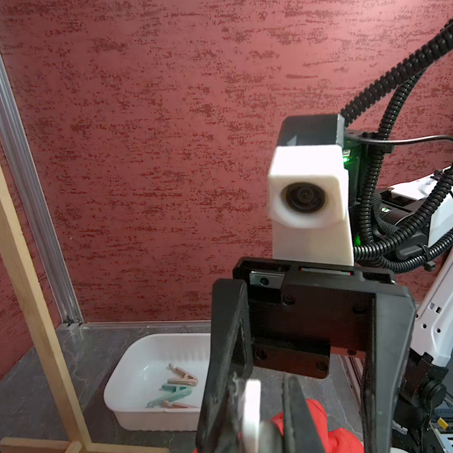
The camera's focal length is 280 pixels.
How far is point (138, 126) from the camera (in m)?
0.604
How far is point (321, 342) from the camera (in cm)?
17.8
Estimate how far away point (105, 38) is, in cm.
54.5
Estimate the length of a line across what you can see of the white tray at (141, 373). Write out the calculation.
Physical size ≈ 17.1 cm
Edge pixels: (156, 334), (156, 430)
Apparent size = 430 − 334 = 96 px
